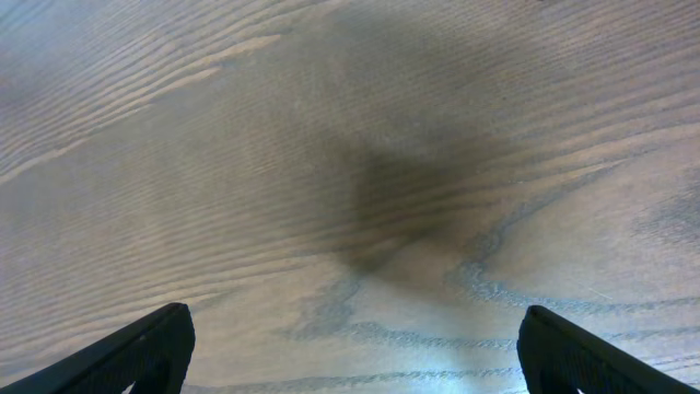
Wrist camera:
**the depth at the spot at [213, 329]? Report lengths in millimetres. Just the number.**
256

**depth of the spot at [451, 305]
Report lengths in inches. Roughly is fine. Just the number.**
8

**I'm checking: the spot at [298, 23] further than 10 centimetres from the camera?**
Yes

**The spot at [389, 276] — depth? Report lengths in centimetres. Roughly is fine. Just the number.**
22

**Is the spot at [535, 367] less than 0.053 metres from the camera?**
No

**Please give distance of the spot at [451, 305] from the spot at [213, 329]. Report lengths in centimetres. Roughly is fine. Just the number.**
17

